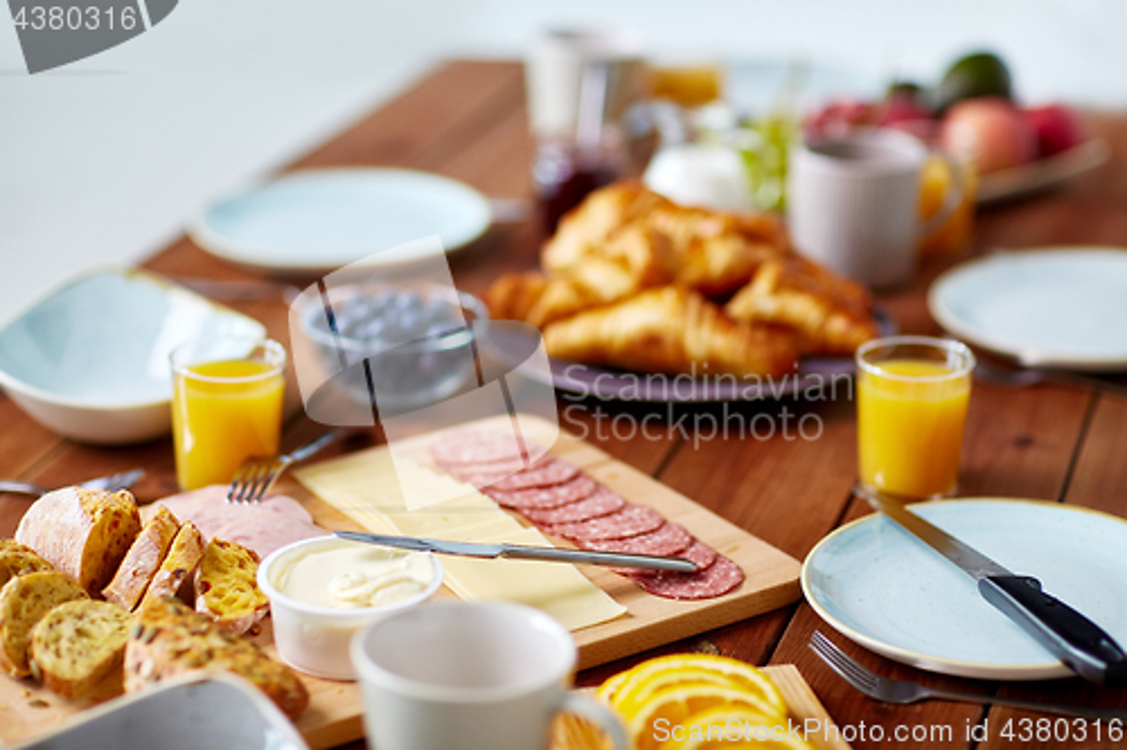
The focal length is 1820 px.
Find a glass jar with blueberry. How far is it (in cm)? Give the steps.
Location: (397, 341)
Edges: (305, 332), (474, 347)
Apparent size = √((474 − 305)² + (347 − 332)²) = 170 px
Physical size ≈ 11.1 cm
Distance = focal length × physical size / apparent size = 1820 × 11.1 / 170 = 118.8 cm
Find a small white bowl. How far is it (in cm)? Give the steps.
Location: (321, 622)
Edges: (273, 627), (440, 586)
Apparent size = √((440 − 273)² + (627 − 586)²) = 172 px
Physical size ≈ 8.5 cm
Distance = focal length × physical size / apparent size = 1820 × 8.5 / 172 = 89.9 cm
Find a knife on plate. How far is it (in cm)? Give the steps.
Location: (524, 550)
Edges: (334, 532), (695, 568)
Apparent size = √((695 − 334)² + (568 − 532)²) = 363 px
Physical size ≈ 19.4 cm
Distance = focal length × physical size / apparent size = 1820 × 19.4 / 363 = 97.3 cm
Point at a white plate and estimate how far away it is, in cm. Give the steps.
Location: (339, 219)
Edges: (188, 233), (487, 206)
Apparent size = √((487 − 188)² + (233 − 206)²) = 300 px
Physical size ≈ 25.2 cm
Distance = focal length × physical size / apparent size = 1820 × 25.2 / 300 = 152.9 cm
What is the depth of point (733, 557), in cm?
100.9
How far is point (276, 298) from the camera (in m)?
1.372
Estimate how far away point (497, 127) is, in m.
1.839
